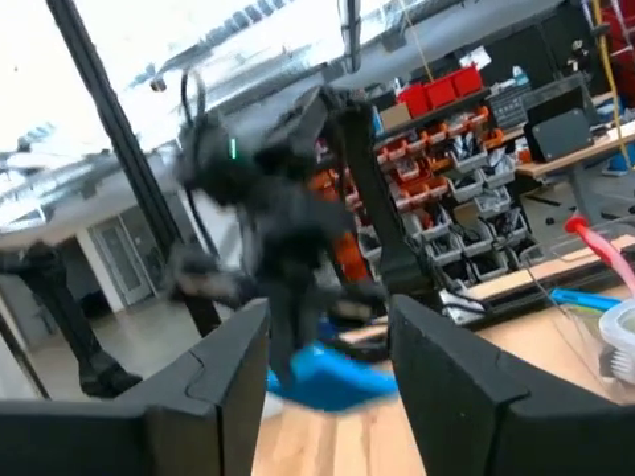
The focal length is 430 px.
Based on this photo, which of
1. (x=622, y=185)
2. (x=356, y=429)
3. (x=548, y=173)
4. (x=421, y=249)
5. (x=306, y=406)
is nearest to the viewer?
(x=306, y=406)

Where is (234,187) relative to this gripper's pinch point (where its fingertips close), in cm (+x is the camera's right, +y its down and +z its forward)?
(-7.2, -6.2, 24.9)

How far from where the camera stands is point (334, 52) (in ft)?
15.763

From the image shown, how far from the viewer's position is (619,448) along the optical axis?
43 millimetres

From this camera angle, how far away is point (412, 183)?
2.341m

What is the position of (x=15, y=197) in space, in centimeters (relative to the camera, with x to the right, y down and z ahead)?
(-330.9, -44.2, 437.9)

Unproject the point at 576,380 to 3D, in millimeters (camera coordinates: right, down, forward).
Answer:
(296, 163, 509)

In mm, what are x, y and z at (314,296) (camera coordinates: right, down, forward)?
(-3, 45, 327)

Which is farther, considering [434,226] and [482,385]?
[434,226]

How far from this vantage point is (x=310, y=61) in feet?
15.876

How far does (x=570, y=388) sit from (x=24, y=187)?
17.846ft

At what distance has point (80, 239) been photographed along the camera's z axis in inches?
180.36

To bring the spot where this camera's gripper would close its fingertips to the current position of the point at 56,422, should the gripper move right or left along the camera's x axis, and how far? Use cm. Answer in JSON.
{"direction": "left", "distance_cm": 2.3}

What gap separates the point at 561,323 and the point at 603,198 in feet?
11.375

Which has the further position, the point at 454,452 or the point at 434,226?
the point at 434,226

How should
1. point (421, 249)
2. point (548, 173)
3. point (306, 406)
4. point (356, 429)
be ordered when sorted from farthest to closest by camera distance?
point (548, 173), point (421, 249), point (356, 429), point (306, 406)

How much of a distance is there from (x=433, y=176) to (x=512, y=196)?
1.346ft

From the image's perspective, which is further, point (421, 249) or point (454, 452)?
point (421, 249)

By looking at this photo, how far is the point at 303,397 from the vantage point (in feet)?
0.936

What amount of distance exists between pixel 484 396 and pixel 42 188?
5.370 metres

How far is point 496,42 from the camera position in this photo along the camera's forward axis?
164.15 inches

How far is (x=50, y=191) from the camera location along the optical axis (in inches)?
176.20

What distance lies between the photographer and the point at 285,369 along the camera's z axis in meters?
0.293

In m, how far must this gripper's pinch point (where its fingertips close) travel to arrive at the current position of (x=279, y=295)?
0.210

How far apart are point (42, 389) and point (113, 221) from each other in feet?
8.546

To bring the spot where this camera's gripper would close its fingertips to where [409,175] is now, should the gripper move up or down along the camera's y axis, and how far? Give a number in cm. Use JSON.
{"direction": "up", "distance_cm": 35.7}

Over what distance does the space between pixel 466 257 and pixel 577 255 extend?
154.2 cm
